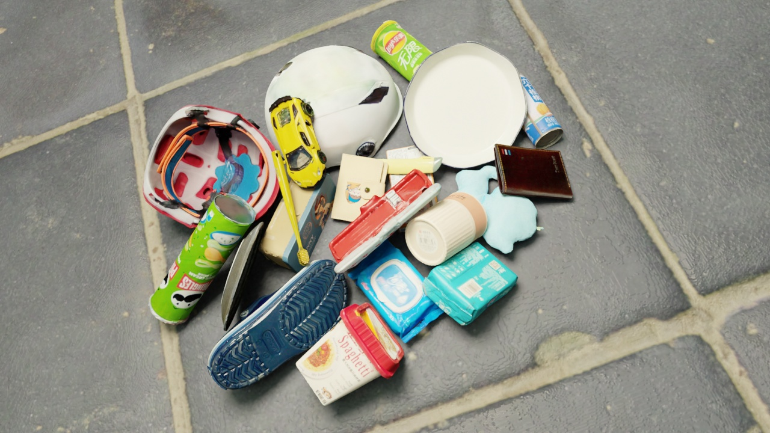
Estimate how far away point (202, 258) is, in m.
0.849
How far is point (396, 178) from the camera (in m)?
0.942
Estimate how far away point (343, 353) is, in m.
0.756
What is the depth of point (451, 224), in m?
0.815
